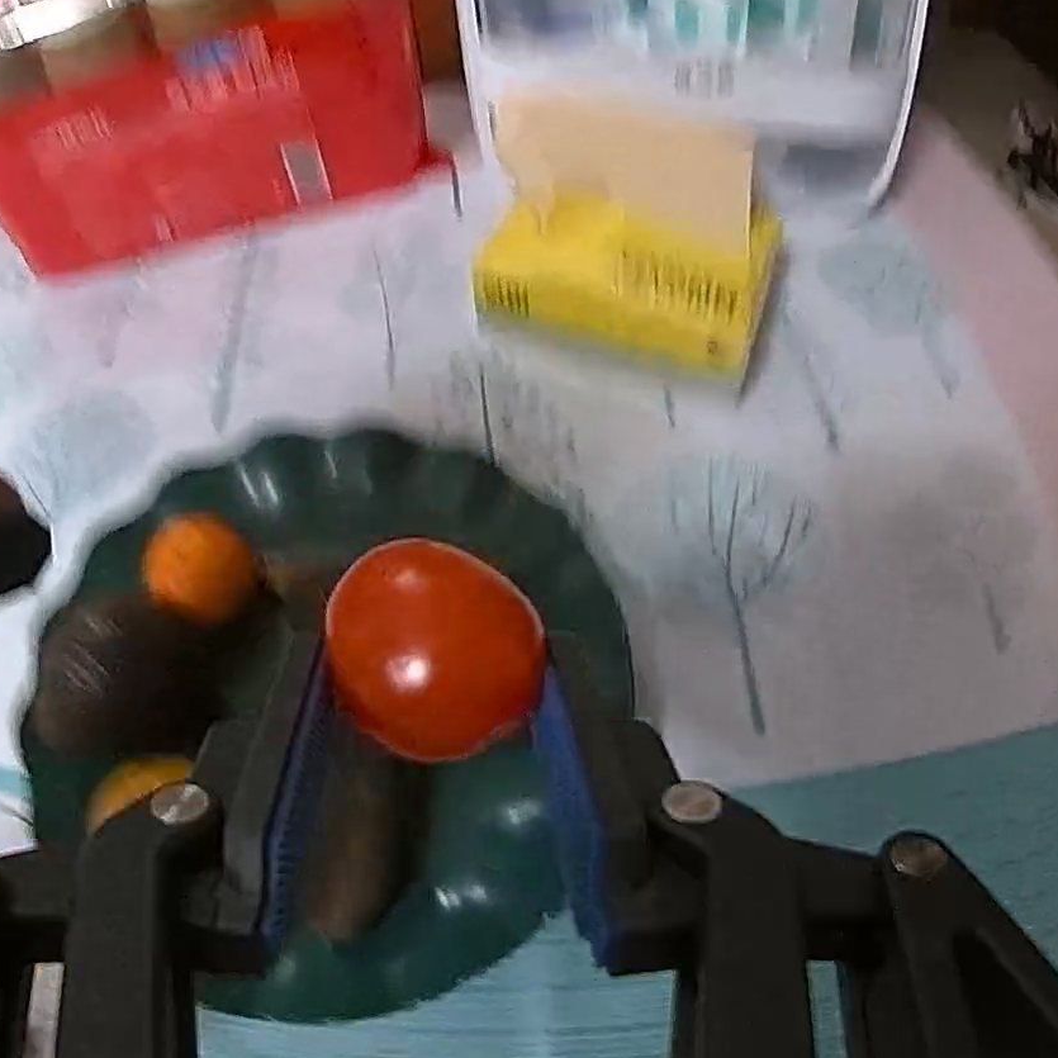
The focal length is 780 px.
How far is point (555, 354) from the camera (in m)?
0.374
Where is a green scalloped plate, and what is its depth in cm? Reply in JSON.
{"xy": [480, 893], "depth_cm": 22.5}
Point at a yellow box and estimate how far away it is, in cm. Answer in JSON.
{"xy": [579, 265], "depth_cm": 33.4}
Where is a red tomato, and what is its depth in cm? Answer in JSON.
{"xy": [439, 659], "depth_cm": 10.5}
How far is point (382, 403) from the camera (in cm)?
37.5
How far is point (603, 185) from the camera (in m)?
0.333
